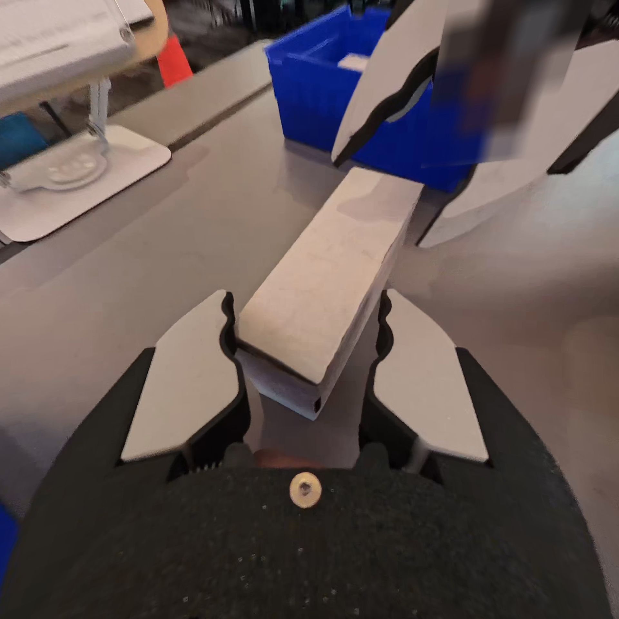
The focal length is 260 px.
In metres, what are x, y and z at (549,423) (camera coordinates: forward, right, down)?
(0.197, 0.182, 0.087)

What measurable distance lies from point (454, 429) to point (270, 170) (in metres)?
0.386

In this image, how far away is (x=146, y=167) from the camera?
366mm

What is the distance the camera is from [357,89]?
5.02 inches

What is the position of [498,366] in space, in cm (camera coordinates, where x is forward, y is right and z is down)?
(22.0, 16.0, 4.8)

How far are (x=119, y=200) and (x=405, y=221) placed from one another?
1.201 feet

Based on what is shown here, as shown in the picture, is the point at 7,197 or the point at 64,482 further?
the point at 7,197

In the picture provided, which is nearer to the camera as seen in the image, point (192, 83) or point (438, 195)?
point (438, 195)

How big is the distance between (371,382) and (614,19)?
162mm

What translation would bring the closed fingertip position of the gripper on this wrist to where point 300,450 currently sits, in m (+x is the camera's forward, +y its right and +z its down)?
(0.048, -0.005, 0.114)

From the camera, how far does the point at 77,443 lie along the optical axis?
6.0 centimetres

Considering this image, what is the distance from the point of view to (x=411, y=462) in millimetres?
65

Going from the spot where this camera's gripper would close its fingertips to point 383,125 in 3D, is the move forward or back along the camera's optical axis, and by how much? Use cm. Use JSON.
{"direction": "forward", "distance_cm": 16.6}

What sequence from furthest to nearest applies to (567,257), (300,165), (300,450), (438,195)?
(300,165) → (438,195) → (567,257) → (300,450)

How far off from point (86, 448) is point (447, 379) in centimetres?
9.4

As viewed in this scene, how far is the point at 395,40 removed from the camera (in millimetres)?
116

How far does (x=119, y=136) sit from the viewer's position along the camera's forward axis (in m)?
0.408

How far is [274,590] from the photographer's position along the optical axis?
38 mm

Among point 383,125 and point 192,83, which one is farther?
point 192,83

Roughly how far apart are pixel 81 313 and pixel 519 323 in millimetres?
416

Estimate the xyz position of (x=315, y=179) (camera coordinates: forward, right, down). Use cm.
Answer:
(35.3, 0.8, -17.6)

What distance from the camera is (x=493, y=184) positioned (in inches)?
4.48

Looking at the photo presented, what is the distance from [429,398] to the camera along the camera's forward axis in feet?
0.232

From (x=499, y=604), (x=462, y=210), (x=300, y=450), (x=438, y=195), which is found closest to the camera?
(x=499, y=604)

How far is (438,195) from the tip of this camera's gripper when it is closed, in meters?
0.287

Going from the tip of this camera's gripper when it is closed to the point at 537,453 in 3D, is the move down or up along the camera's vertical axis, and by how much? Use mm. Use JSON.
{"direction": "down", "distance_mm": 42}

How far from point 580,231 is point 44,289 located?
1.926ft
